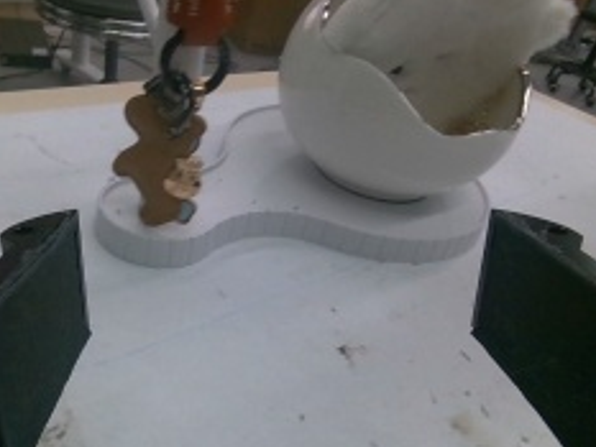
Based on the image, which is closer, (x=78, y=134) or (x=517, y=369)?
(x=517, y=369)

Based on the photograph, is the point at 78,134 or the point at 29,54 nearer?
the point at 78,134

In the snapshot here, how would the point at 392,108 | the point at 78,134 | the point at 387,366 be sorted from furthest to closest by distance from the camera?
the point at 78,134, the point at 392,108, the point at 387,366

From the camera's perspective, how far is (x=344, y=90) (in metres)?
0.28

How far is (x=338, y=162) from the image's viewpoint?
302 mm

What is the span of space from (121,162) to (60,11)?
0.91 m

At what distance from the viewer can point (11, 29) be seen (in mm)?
2086

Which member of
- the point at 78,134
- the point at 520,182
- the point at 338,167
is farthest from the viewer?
the point at 520,182

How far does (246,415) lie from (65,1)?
1.01 metres

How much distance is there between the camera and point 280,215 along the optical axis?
0.955 ft

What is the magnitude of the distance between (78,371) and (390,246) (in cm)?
17.1

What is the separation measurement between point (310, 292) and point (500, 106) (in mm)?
165

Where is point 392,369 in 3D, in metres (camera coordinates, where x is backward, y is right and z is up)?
(-0.235, 0.039, -0.061)

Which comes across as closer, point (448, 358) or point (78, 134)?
point (448, 358)

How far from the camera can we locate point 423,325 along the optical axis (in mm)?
265

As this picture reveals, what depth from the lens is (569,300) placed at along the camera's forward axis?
86 mm

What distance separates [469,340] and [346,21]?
161 millimetres

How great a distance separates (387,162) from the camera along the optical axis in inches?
11.39

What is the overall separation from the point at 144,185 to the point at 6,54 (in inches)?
81.71

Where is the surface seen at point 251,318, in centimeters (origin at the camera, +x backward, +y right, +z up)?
(-23.8, -2.0, -4.1)

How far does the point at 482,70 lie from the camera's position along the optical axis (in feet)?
1.04

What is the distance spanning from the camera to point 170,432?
0.18 meters

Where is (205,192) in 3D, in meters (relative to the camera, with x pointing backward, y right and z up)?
(-0.290, -0.049, 0.016)
